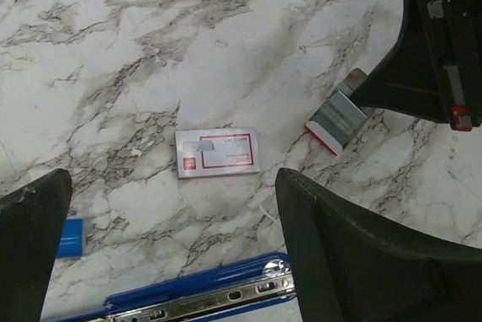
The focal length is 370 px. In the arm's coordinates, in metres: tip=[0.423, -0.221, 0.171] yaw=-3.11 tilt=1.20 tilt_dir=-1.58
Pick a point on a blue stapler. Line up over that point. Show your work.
Blue stapler: pixel (247, 286)
Where the gripper would land: (160, 214)
Gap right in the picture ≈ 0.062 m
Gap up in the picture ≈ -0.052 m
Picture right, in the arm's axes = (cos(yaw), sin(yaw)) = (cos(-3.11), sin(-3.11)) = (-1.000, -0.032)
Picture up, in the arm's axes = (-sin(yaw), cos(yaw)) = (0.032, -1.000)
Move = gap right * picture right + gap up * picture up = 0.062 * (-1.000, -0.032) + (-0.052) * (0.032, -1.000) = (-0.064, 0.050) m
Goal = tip + move = (0.423, -0.221) + (-0.064, 0.050) = (0.359, -0.171) m
Distance to move = sqrt((-0.064)^2 + 0.050^2) = 0.081 m
Lined up before moving (within 0.02 m)? 0.081 >= 0.02, so no
